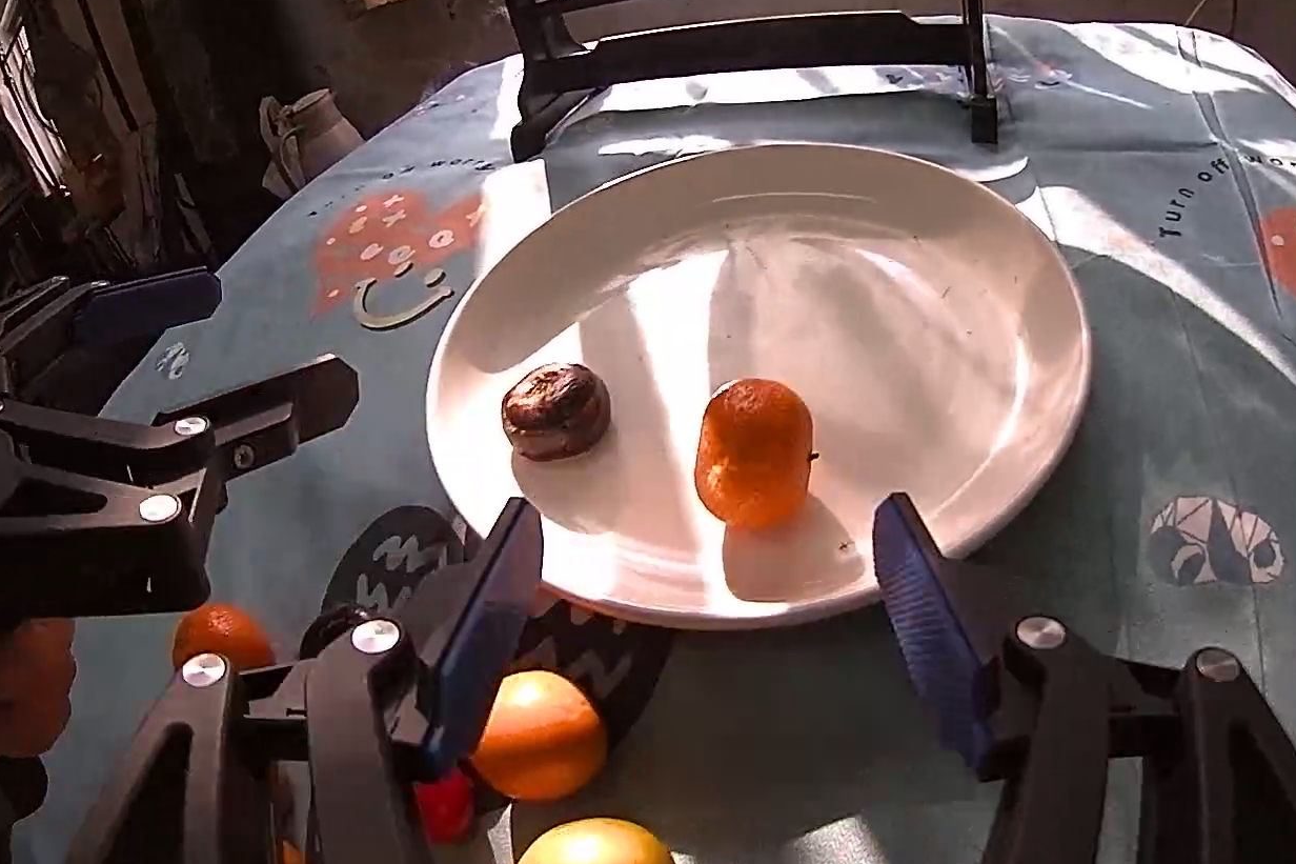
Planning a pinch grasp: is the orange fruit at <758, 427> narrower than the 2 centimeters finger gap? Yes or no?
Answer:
no
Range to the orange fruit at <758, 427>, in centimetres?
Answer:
18 centimeters or so.
